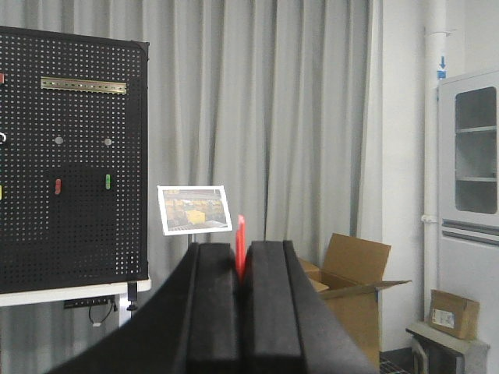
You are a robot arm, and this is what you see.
Measured across, the framed sign at (192, 209) comes to 0.20 meters.
Relative to the camera, the framed sign at (192, 209) sits at a depth of 1.58 meters.
In camera coordinates, the black pegboard at (75, 139) has a depth of 1.22 meters.
The Euclidean distance from the framed sign at (192, 209) to the black pegboard at (75, 139) measures 0.55 meters.
